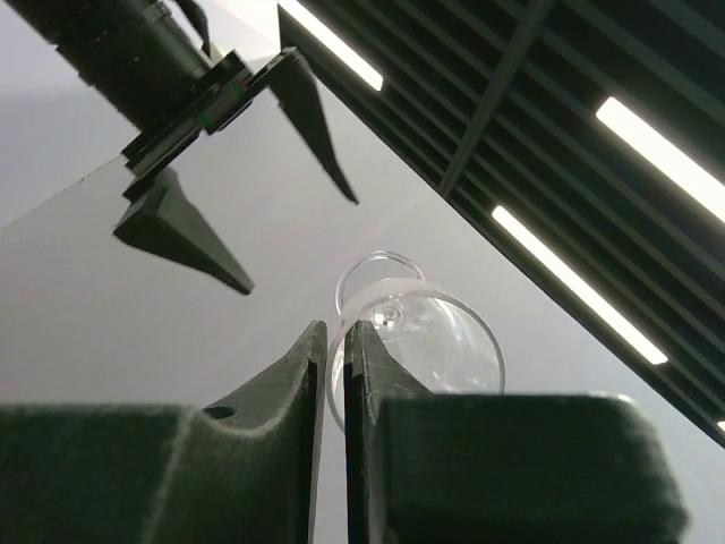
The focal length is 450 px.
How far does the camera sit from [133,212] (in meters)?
0.232

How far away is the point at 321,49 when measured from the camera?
2786mm

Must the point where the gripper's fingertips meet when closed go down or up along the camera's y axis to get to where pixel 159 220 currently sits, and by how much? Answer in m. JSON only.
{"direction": "up", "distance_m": 0.046}

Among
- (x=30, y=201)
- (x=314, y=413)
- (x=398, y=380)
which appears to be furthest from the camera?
(x=30, y=201)

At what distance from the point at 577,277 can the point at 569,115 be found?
91.4 centimetres

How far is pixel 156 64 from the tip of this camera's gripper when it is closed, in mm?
172

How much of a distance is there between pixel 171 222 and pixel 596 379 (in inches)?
28.40

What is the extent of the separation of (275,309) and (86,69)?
1.677 feet

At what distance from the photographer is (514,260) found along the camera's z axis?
8.705ft

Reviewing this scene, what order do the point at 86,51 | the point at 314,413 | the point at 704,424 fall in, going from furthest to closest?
1. the point at 704,424
2. the point at 86,51
3. the point at 314,413

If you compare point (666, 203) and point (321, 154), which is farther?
point (666, 203)

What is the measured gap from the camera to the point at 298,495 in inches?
3.20

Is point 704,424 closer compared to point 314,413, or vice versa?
point 314,413

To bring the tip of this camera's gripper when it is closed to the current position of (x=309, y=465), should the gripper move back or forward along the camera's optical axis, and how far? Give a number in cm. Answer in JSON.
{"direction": "back", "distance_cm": 4.5}

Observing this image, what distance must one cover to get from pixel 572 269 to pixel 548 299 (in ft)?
5.804

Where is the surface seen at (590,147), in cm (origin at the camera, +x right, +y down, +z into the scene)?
(93.3, -52.6, 181.4)

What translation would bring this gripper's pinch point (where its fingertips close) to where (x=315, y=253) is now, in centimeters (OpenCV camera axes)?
(-7.2, -5.5, 59.9)

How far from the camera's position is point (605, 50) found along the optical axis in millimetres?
1561

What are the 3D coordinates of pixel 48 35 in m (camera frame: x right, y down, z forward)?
(-0.152, -0.116, 0.212)

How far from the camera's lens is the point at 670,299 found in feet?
6.498

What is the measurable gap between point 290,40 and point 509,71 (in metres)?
1.733

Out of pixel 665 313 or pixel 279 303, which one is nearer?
pixel 279 303

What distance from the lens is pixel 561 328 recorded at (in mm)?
757

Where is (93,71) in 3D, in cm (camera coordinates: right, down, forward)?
(-13.4, -10.2, 21.9)

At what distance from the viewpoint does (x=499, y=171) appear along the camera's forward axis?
7.521 feet

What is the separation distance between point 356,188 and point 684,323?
2.041 m

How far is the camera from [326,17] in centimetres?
258.0
